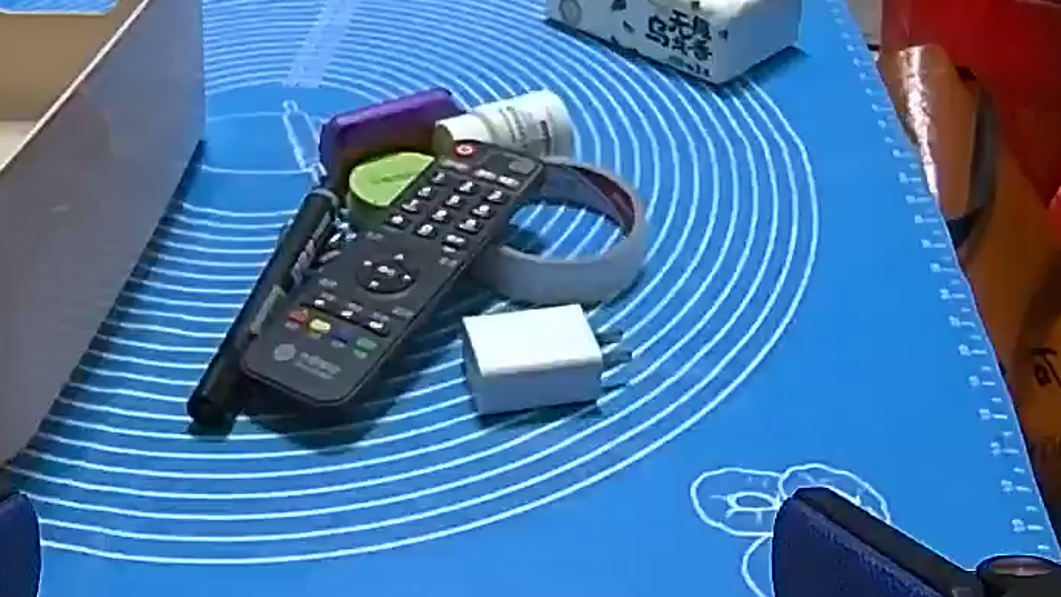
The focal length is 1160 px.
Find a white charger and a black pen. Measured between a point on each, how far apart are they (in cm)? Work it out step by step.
White charger: at (534, 362), depth ≈ 41.7 cm
Black pen: at (269, 293), depth ≈ 45.9 cm
Offset across the image ≈ 10.5 cm
Depth offset = 45.9 - 41.7 = 4.2 cm
Total distance = √(offset across the image² + depth offset²) = √(10.5² + 4.2²) = 11.3 cm
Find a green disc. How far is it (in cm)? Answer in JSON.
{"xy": [392, 182], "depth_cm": 52.6}
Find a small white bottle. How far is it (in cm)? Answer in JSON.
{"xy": [515, 123], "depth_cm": 54.1}
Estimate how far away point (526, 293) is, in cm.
48.1
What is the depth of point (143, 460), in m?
0.405
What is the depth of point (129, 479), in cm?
39.5
